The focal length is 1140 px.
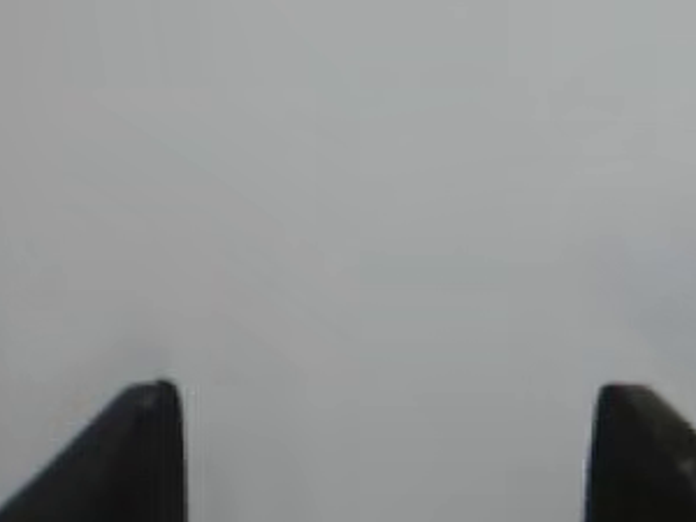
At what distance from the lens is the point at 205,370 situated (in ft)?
1.19

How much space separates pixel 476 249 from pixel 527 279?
19mm

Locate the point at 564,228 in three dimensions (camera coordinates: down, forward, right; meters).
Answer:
(-0.011, 0.382, 0.073)

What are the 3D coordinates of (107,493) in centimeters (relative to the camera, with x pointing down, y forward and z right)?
(1.9, 9.5, -1.9)

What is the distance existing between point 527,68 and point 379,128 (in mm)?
58

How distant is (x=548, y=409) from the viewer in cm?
36.3

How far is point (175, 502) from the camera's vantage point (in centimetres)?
11.5

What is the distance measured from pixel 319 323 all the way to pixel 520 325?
6.5 cm

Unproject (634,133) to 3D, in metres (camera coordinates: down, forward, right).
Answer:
(-0.044, 0.394, 0.100)

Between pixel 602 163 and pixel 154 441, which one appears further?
pixel 602 163

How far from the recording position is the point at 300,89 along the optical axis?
0.39m

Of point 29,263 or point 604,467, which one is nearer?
point 604,467

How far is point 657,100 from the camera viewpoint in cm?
39.8

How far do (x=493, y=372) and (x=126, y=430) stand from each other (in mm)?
269

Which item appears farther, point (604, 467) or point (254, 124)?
point (254, 124)

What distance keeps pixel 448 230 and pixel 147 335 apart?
10.4 cm

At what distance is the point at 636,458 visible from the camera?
10.2 cm

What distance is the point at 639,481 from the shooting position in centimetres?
10.1

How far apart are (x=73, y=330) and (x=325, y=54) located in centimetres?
12.8

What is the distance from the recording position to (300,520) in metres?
0.35

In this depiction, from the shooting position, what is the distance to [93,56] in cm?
39.4
